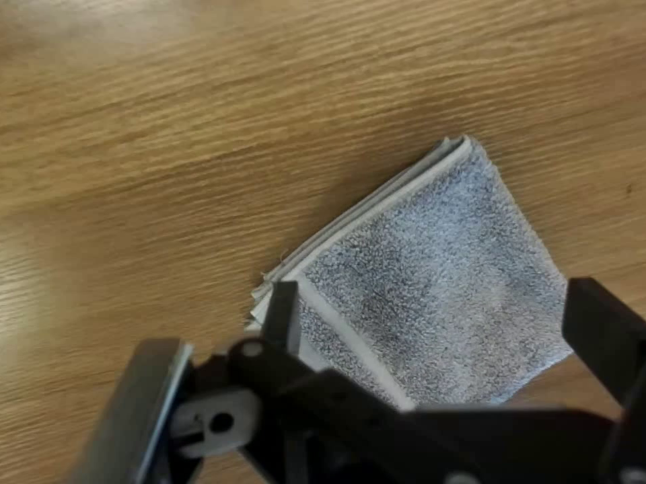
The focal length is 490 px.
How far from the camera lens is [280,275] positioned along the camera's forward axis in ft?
1.007

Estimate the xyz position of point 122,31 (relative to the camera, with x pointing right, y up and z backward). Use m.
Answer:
(-0.105, 0.111, -0.267)

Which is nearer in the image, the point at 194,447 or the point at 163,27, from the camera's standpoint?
the point at 194,447

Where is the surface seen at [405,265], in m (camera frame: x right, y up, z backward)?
(0.051, -0.015, -0.302)

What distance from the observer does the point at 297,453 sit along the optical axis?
0.097 metres

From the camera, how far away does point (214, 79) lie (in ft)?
0.906

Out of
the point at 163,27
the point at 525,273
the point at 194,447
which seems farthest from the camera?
the point at 525,273

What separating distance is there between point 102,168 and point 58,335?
116 mm

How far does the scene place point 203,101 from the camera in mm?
280

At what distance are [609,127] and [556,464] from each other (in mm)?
273

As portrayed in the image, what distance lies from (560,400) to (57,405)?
14.15 inches

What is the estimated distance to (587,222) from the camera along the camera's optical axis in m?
0.312

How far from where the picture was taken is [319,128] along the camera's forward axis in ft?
0.941

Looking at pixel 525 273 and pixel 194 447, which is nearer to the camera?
pixel 194 447

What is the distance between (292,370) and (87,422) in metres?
0.307

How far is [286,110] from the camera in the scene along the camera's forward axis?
0.928 ft

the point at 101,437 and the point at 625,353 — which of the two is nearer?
the point at 101,437

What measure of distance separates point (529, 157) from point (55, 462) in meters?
0.384

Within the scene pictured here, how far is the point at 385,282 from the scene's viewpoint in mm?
307

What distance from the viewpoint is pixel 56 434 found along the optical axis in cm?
35.4

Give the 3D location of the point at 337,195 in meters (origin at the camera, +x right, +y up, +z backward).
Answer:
(0.009, 0.028, -0.301)

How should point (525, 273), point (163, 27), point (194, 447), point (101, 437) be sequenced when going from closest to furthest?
point (101, 437) < point (194, 447) < point (163, 27) < point (525, 273)

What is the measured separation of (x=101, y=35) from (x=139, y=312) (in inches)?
6.45
